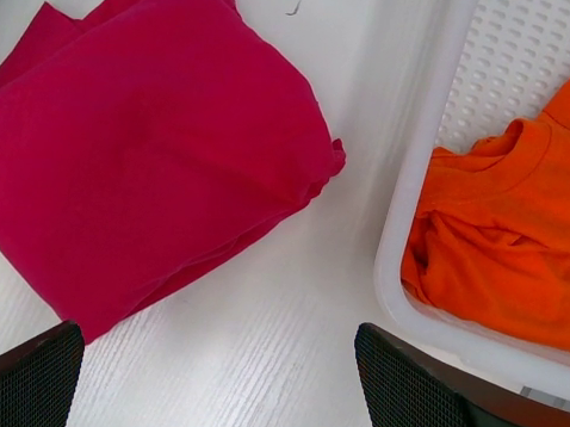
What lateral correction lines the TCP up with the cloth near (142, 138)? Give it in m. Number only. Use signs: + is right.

-0.050

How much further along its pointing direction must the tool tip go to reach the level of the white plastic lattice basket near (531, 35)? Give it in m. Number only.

0.277

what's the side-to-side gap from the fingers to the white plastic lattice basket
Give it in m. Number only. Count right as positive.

0.231

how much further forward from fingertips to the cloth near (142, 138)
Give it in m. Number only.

0.173

